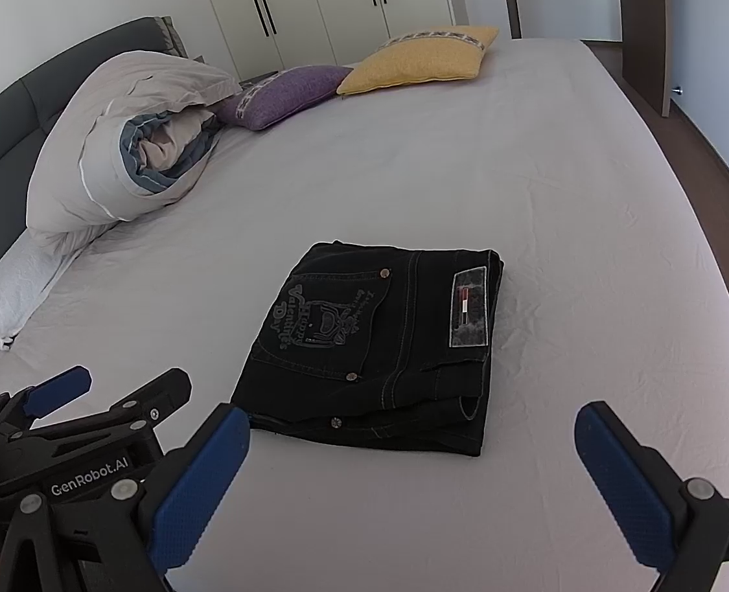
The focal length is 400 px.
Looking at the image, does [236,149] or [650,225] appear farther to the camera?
[236,149]

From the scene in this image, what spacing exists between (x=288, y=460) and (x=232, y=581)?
129mm

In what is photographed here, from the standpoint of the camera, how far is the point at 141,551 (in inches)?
2.16

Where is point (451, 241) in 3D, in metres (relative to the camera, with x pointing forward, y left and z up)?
(0.477, -0.104, 0.065)

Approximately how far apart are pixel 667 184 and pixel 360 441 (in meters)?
0.498

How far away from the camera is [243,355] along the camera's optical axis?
0.463 meters

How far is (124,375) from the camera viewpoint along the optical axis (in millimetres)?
517

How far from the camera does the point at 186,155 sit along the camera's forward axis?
100.5cm

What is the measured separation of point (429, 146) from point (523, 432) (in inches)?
21.28

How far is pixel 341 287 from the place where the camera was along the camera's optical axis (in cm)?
44.0

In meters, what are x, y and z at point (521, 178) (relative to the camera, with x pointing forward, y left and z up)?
(0.524, -0.220, 0.168)

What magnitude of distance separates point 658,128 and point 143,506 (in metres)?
2.075

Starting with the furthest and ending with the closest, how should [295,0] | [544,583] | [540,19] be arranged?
1. [540,19]
2. [295,0]
3. [544,583]

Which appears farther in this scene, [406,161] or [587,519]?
[406,161]

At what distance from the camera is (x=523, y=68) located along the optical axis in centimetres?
87.7

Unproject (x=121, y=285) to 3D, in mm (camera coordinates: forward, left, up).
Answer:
(720, 501, 19)

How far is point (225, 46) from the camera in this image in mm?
2230

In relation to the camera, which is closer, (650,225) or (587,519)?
(587,519)

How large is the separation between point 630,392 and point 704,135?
1.659 meters

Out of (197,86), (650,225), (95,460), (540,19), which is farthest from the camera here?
(540,19)

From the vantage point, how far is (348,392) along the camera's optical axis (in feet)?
1.140

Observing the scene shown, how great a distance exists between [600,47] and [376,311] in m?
3.432

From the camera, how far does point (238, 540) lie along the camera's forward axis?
0.298 m
